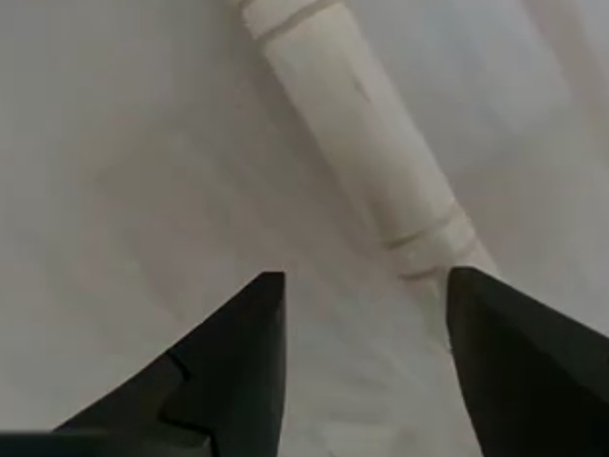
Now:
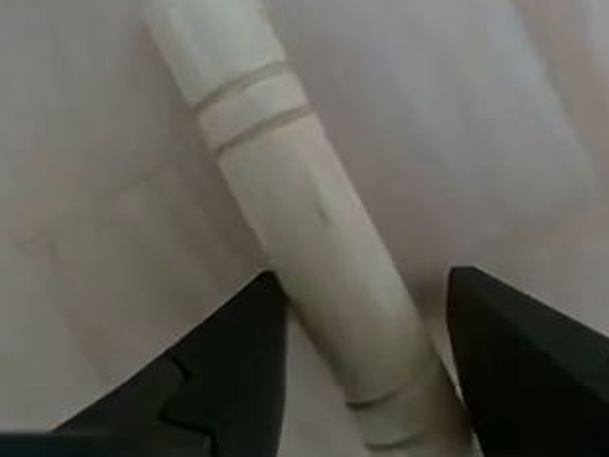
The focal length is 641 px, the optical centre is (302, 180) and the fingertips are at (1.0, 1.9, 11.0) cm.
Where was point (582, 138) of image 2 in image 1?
[560, 60]
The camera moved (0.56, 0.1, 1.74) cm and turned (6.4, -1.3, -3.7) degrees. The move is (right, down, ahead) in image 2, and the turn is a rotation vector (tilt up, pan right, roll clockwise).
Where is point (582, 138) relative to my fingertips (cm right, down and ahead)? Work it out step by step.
Match in image 1: (560, 60)
Lens distortion: small, but the point shifts too little to triangulate reliably
Depth ≈ 11.5 cm
Right of the camera = (x - centre x) × depth / focal length = (582 - 302) × 11.5 / 641 = 5.0 cm
Down from the camera = (y - centre y) × depth / focal length = (138 - 180) × 11.5 / 641 = -0.8 cm
From the fingertips = (right, down, depth) - fingertips = (5.0, -0.8, 11.5) - (1.0, 1.9, 11.0) = (4.0, -2.7, 0.5) cm
Between the fingers? no
